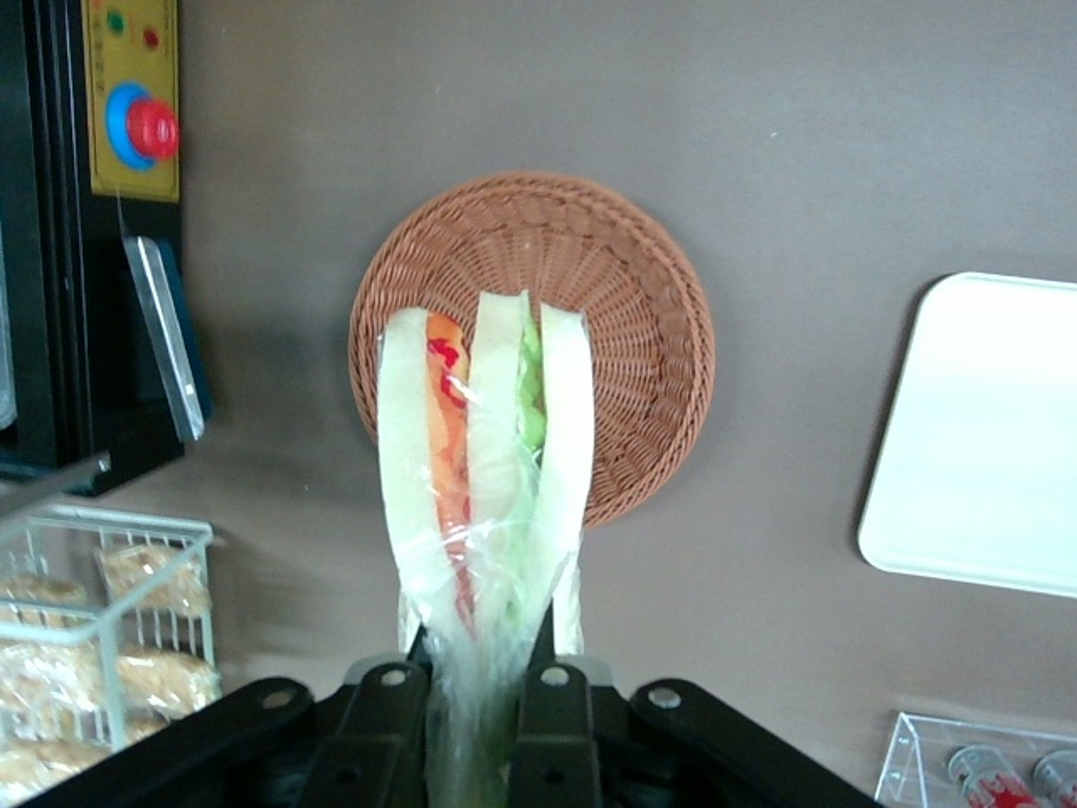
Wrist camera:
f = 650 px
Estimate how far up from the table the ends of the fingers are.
41.9 cm
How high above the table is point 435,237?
3.5 cm
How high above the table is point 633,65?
0.0 cm
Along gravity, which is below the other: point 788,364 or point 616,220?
point 788,364
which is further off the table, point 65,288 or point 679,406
point 65,288
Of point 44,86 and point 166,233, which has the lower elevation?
point 166,233
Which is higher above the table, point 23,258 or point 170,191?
point 23,258
